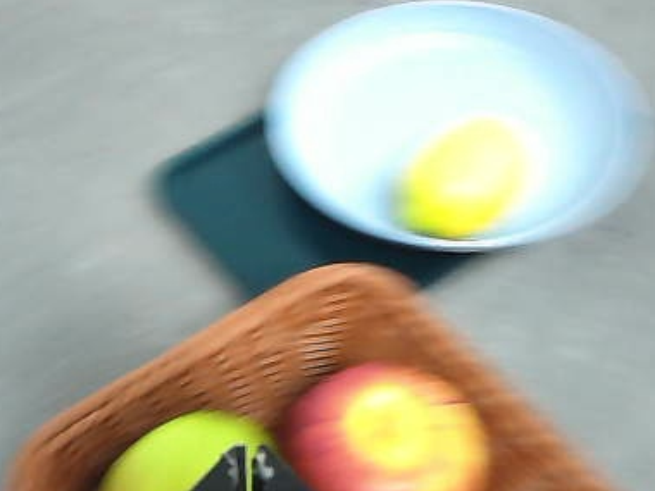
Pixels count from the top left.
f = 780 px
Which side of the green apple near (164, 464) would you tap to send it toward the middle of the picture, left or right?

left

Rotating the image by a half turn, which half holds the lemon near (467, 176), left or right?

left

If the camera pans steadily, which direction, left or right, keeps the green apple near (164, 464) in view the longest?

left

